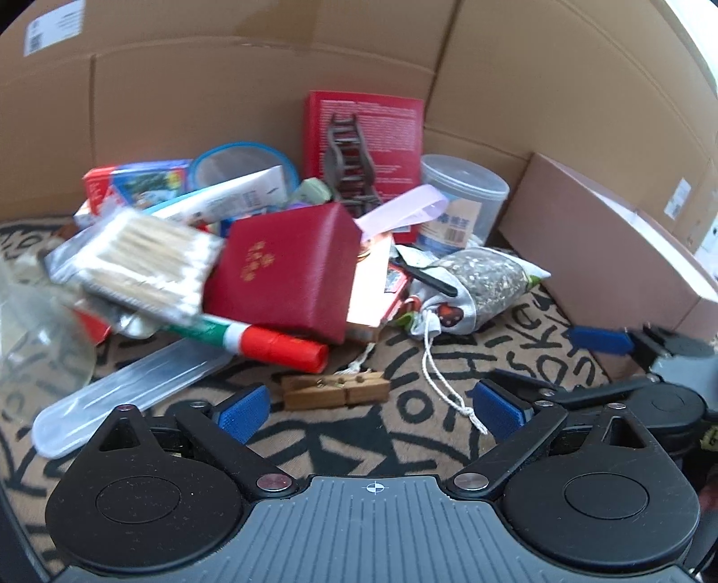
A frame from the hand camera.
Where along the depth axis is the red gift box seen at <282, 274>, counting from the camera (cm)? 16.2 cm or so.
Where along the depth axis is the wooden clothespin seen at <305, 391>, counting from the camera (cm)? 17.1 cm or so.
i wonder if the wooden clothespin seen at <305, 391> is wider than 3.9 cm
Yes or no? no
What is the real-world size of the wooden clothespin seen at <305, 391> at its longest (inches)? 2.3 in.
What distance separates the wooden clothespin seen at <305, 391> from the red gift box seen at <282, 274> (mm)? Looks like 62 mm.
